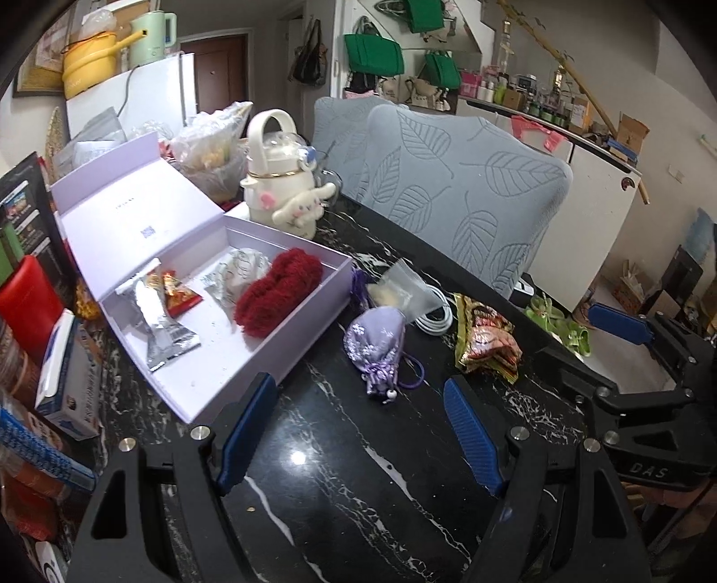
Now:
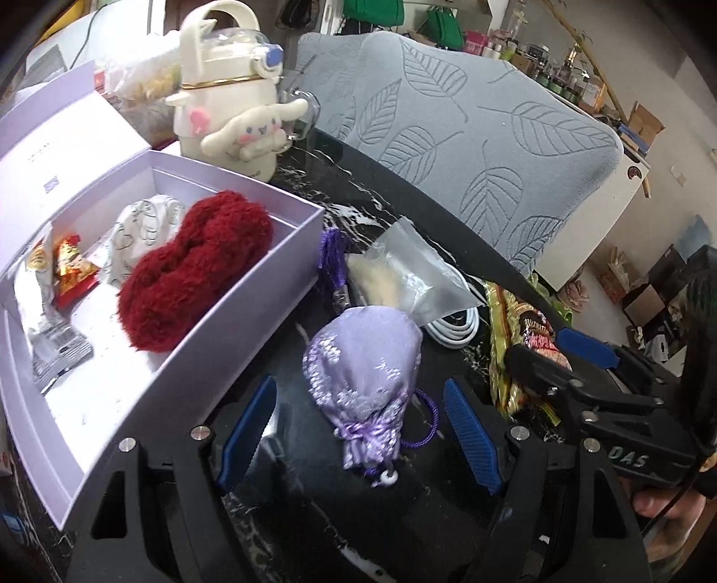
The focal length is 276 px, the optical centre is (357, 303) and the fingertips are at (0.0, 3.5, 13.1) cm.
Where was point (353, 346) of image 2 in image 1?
[370, 325]
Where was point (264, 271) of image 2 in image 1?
[322, 292]
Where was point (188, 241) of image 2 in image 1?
[277, 275]
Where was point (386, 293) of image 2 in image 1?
[390, 303]
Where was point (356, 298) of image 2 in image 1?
[372, 306]
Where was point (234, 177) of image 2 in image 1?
[293, 238]
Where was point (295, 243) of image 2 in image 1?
[337, 278]
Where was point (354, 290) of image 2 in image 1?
[371, 302]
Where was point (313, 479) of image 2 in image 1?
[349, 404]
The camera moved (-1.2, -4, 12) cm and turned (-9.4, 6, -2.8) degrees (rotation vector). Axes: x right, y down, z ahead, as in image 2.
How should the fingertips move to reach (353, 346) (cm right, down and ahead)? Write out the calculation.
Same point in image 1: (370, 325)
Lens distortion: small
Corrected for the turn = (370, 325) rotated by (9.4, -6, 2.8) degrees = (341, 279)
Disparity in y = 279 - 346 = -67 px
Pixels from centre = 279 - 303 = -24 px
Depth = (focal length × move down - pixels from centre × move ahead) / disparity = (276 × (-4) - (-24) × 12) / (-67) = (-1104 - (-288)) / (-67) = -816 / (-67) = 12.2 cm
Right of the camera = (x - centre x) × depth / focal length = (353 - 357) × 12.2 / 276 = -0.2 cm
Down from the camera = (y - centre y) × depth / focal length = (346 - 303) × 12.2 / 276 = 1.9 cm
Offset = (right, down, depth) - fingertips = (-0.2, 1.9, 12.2) - (0.0, 3.5, 13.1) = (-0.2, -1.6, -0.9) cm
Would the fingertips close on that exact spot? maybe
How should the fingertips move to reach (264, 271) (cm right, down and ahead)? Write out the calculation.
Same point in image 1: (322, 292)
Lens distortion: too large to triangulate
Depth ≈ 12.4 cm
Right of the camera ≈ -4.4 cm
Down from the camera ≈ -1.5 cm
Offset = (right, down, depth) - fingertips = (-4.4, -1.5, 12.4) - (0.0, 3.5, 13.1) = (-4.4, -5.0, -0.7) cm
Would the fingertips close on that exact spot? no
